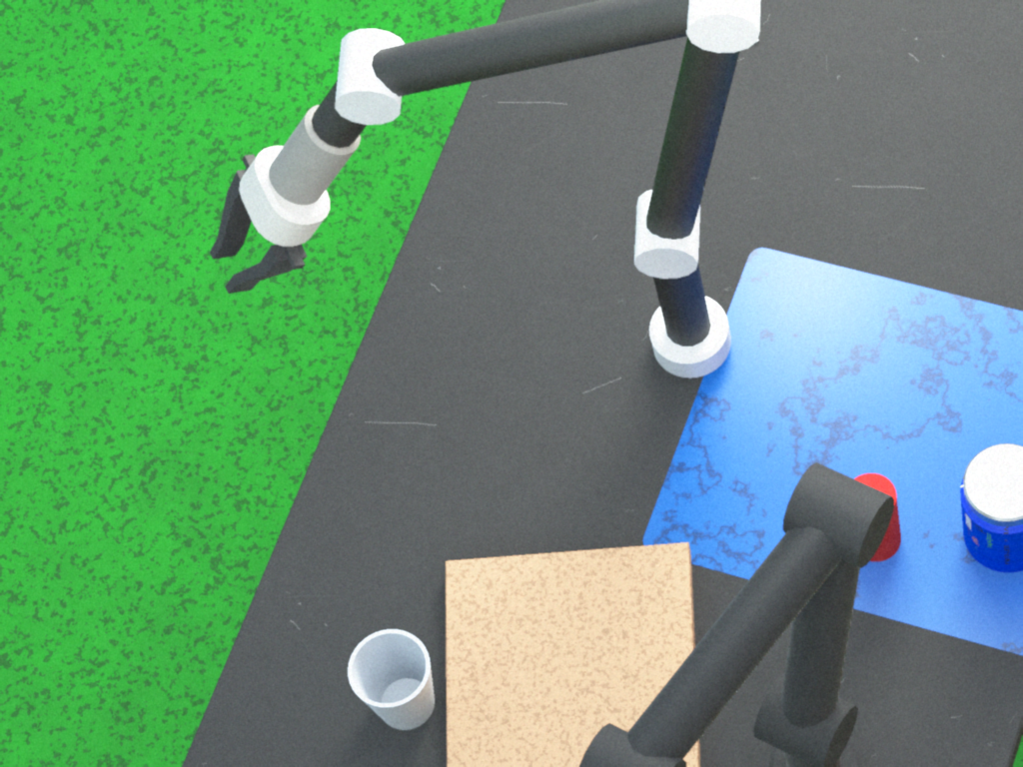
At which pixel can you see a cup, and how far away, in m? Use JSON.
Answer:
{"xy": [394, 678], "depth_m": 2.694}

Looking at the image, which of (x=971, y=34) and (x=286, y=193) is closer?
(x=286, y=193)

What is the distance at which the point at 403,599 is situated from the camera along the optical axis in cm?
273.5

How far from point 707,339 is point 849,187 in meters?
0.21

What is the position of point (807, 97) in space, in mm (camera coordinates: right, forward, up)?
(267, 2898, 258)

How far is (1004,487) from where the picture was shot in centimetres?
258.2

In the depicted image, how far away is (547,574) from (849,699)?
274 millimetres

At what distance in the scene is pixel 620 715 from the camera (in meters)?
2.63

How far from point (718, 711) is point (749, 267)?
622mm

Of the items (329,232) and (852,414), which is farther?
(329,232)

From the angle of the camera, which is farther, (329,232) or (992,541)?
(329,232)

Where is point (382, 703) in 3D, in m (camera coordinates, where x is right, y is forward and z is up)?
(-0.105, 2.608, -0.260)

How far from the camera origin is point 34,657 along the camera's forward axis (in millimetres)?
3715

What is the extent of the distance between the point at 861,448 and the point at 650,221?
298mm

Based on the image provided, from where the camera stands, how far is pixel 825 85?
290.0 centimetres

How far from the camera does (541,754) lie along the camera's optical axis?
2630 mm

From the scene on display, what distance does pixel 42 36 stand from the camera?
4111 mm

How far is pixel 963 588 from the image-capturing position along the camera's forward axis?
2661 mm
